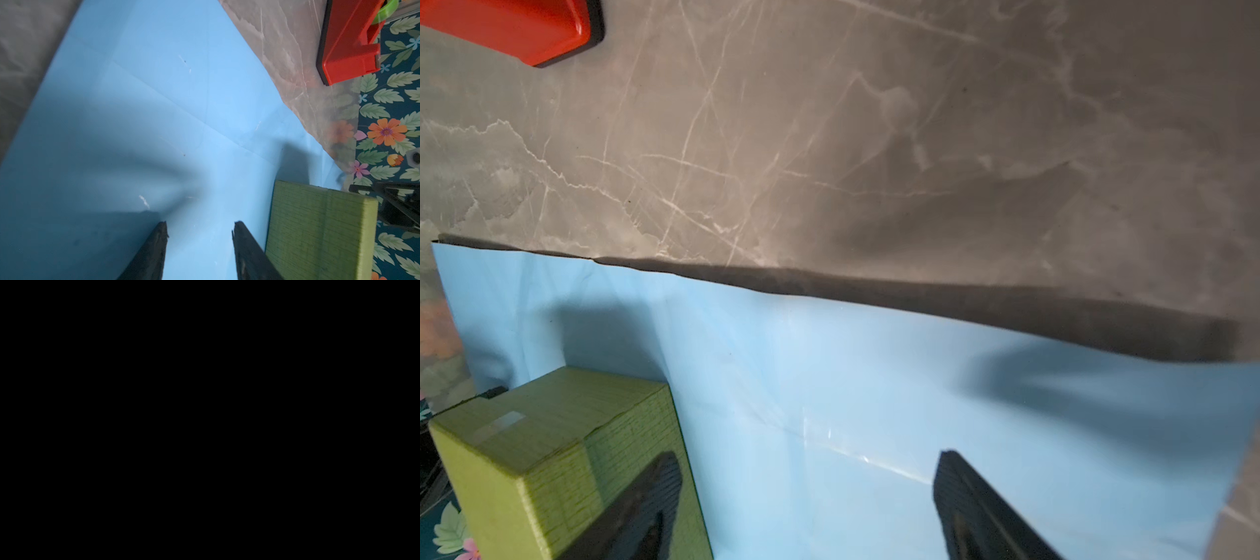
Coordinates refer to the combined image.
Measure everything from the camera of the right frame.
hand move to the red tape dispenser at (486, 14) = Left 12.7 centimetres, up 11.5 centimetres and forward 10.4 centimetres.
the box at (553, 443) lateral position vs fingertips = Left 11.8 centimetres.
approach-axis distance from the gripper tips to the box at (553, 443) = 4.8 centimetres.
